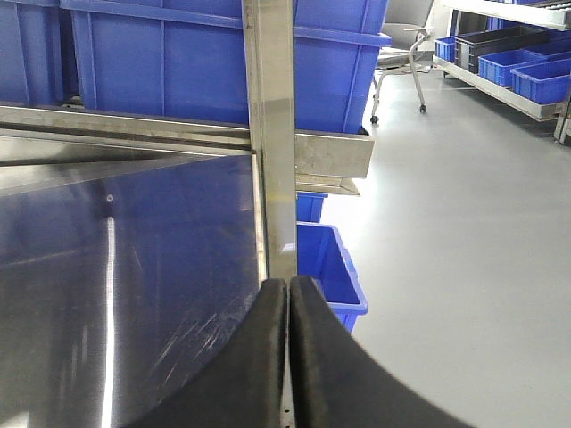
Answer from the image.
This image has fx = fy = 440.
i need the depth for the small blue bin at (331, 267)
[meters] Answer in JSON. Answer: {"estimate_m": 1.155}
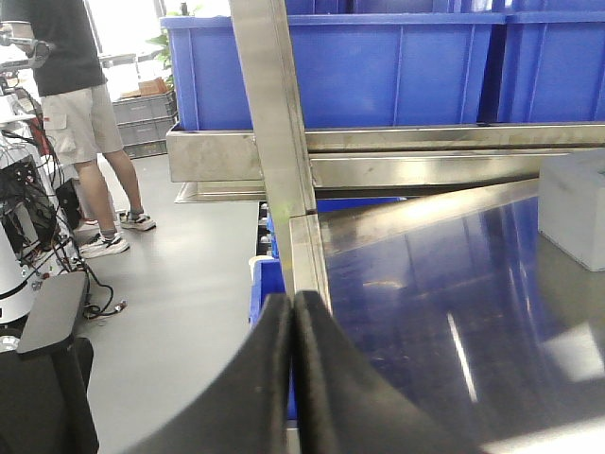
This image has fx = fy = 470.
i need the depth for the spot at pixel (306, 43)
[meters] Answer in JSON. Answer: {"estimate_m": 0.627}
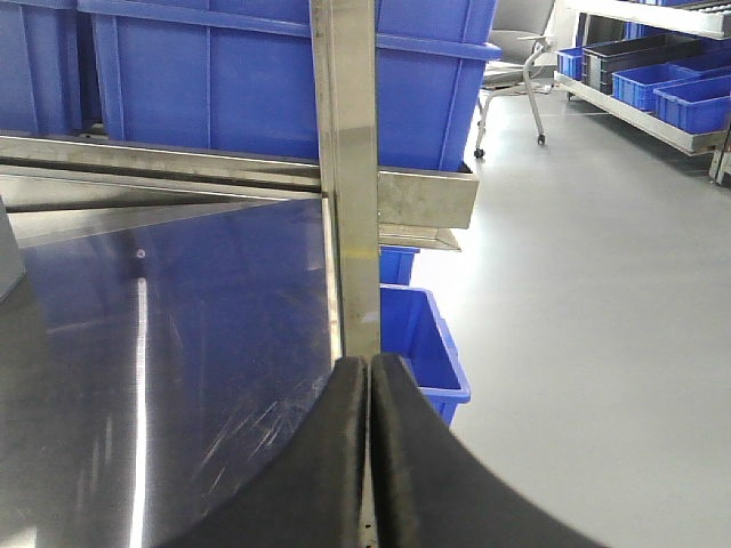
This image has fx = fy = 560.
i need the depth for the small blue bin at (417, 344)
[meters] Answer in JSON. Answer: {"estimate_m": 1.201}
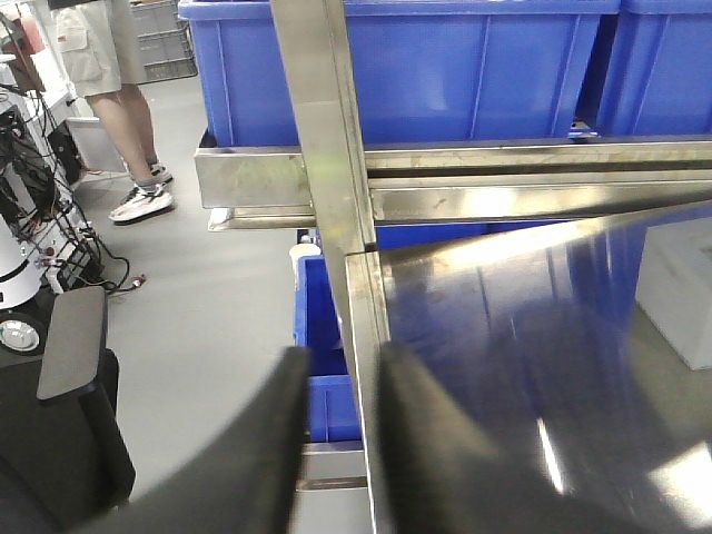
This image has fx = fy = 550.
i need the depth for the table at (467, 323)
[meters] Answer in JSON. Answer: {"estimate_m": 0.498}
